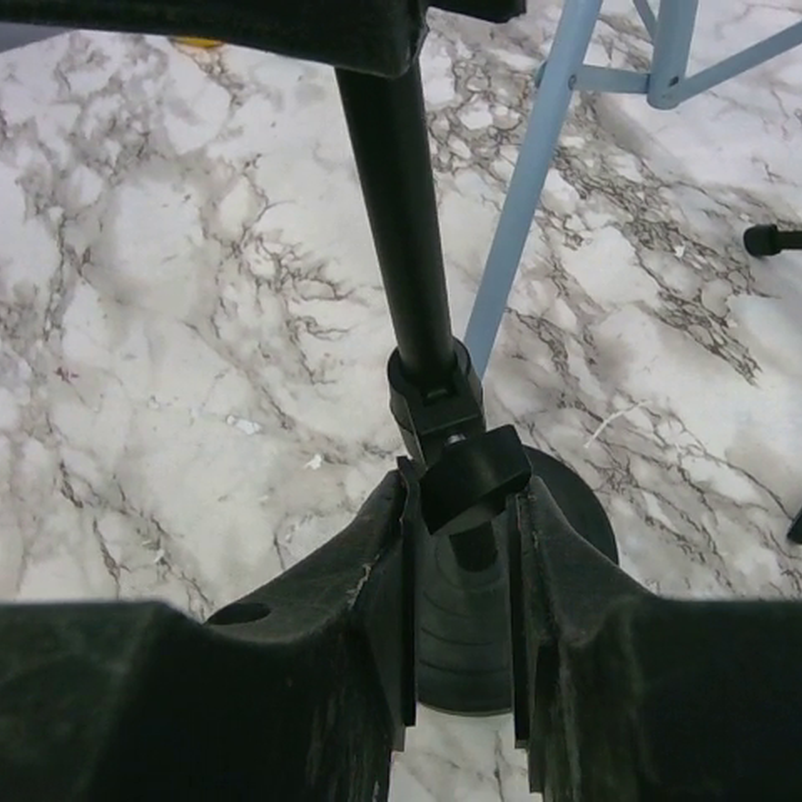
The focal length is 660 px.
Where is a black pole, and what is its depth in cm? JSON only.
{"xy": [385, 109], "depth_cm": 9.0}
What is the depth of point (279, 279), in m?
0.367
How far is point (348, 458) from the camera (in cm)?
30.4
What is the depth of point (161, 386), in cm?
33.3
